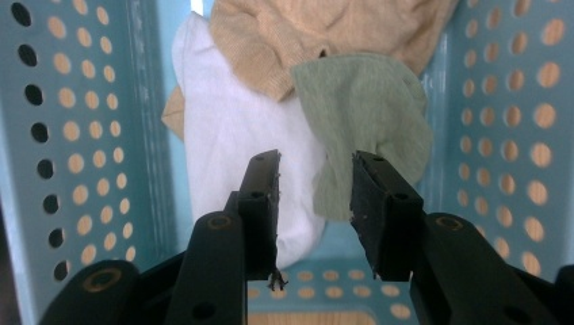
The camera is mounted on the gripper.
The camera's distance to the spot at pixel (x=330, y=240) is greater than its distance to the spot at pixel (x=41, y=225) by 7 cm.
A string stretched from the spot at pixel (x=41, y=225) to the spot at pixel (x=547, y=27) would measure 21 cm.
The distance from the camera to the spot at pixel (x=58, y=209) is 13 cm.
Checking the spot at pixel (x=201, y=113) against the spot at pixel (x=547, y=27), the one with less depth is the spot at pixel (x=547, y=27).
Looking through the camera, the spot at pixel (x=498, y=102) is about 14 cm away.
